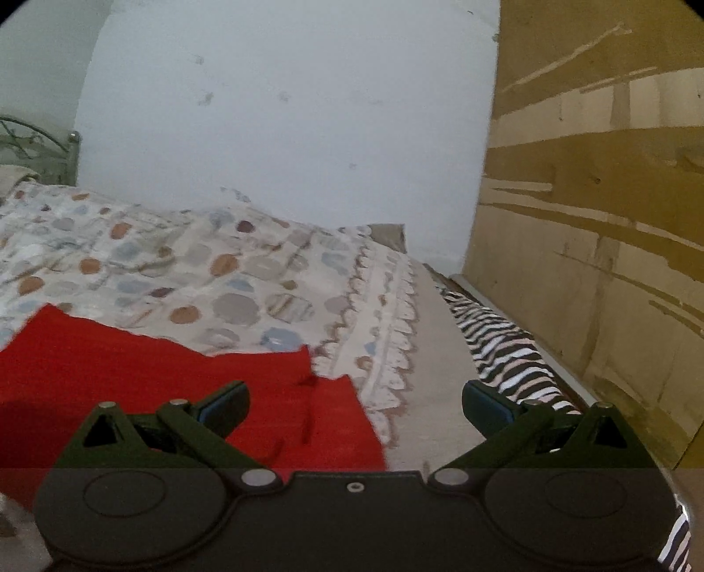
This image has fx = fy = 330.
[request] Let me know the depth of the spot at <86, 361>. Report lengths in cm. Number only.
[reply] 27
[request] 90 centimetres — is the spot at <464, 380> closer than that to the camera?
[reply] yes
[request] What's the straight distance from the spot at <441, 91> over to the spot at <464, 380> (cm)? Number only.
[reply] 143
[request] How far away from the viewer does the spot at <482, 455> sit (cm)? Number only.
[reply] 6
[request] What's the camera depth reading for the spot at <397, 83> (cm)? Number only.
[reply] 128
